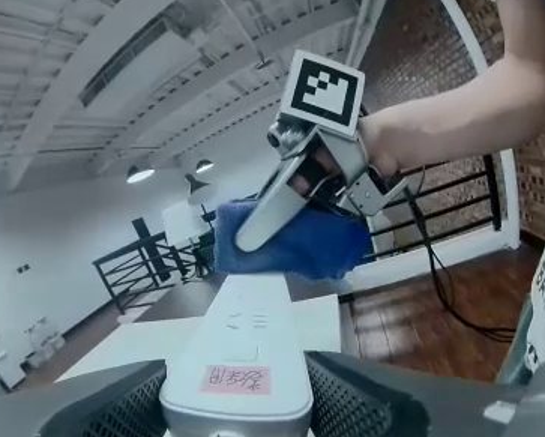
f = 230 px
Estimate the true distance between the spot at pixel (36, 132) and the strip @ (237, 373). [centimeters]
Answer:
344.6 centimeters.
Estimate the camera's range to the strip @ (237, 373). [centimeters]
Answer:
8.7 centimeters.
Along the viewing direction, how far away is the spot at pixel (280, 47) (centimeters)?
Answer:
279.0 centimeters.
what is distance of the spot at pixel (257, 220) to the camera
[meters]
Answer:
0.207 meters.
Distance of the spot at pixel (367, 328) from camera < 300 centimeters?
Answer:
Yep.
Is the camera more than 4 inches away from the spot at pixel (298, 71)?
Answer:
Yep.
